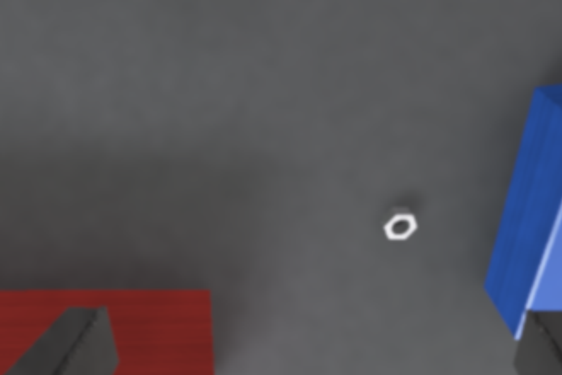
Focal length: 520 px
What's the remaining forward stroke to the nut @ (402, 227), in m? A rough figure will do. 0.06
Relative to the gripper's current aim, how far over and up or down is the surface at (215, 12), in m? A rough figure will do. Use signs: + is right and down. -0.02, -0.06
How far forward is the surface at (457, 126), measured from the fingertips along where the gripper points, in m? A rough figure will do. 0.06
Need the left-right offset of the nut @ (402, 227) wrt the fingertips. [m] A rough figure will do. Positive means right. 0.03
